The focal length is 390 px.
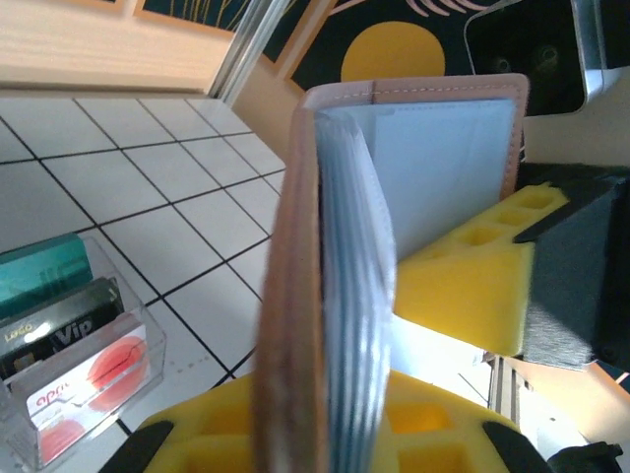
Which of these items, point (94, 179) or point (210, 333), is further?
point (94, 179)

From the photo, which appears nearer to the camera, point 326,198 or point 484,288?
point 326,198

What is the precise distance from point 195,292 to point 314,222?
0.371 meters

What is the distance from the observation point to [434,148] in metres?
0.113

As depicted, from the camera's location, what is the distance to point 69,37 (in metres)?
0.484

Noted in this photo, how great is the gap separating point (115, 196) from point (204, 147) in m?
0.204

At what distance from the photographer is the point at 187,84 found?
2.348 feet

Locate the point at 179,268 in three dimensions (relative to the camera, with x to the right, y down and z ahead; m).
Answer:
(-0.143, 0.032, 0.417)

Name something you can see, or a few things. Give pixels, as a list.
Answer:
- clear box (138, 393)

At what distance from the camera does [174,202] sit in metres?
0.482

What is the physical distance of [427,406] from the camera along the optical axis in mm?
71

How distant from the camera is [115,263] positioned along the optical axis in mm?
377

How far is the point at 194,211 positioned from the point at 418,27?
0.458 metres

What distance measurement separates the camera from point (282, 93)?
752 millimetres

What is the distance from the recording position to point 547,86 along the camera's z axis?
0.454 ft

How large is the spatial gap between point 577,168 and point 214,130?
0.607m

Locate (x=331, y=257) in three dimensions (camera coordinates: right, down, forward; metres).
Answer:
(0.003, 0.003, 0.063)

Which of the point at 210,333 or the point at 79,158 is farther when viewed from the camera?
the point at 79,158
